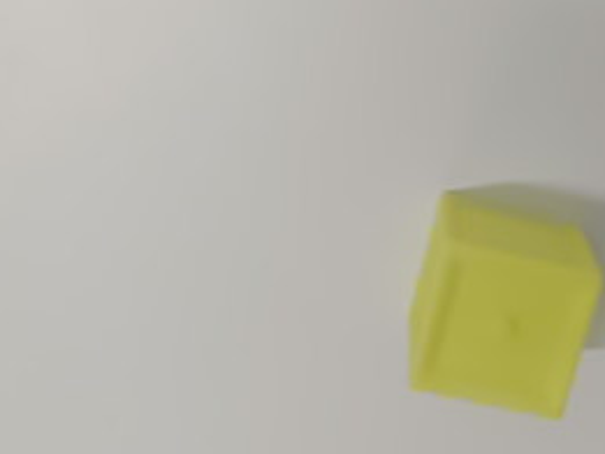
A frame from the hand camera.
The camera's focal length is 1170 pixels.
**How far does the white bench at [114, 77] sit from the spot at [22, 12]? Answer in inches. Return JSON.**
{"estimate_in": 1.5}

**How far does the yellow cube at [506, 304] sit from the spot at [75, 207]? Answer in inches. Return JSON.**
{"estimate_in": 6.4}

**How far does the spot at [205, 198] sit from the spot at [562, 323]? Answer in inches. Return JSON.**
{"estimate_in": 5.4}

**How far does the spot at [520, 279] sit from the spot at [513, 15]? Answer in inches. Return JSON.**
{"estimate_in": 3.7}

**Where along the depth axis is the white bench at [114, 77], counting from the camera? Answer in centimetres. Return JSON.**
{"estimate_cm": 42.4}

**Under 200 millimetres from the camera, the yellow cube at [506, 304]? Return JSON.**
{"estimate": false}

